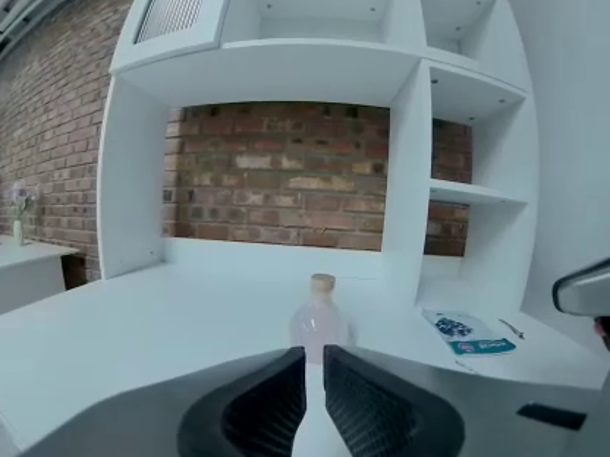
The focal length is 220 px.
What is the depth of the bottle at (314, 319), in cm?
27.3
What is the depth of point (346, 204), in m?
0.677
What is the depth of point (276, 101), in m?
0.639
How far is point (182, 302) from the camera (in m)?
0.380
